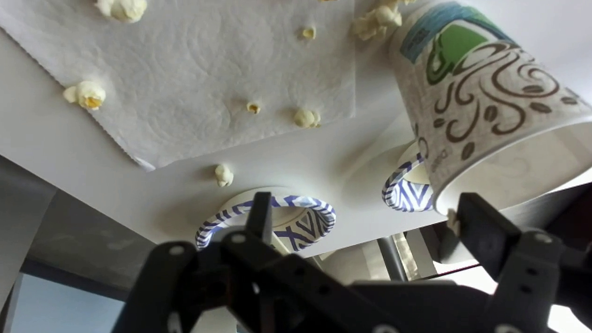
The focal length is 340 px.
(1) Checking: how far is the spot at (324, 222) from my camera right now? No need to be exact. Tell me briefly.
Solution: Somewhere near 38 cm.
(2) Give me the depth of the paper sheet at (192, 82). No need to be exact. Tell me briefly.
Solution: That's 22 cm.
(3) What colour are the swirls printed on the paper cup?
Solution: Brown
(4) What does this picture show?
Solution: A black gripper is over a white table with a paper towel, scattered popcorn, a tilted paper cup with a coffee design, and two blue-and-white patterned paper dishes or cups.
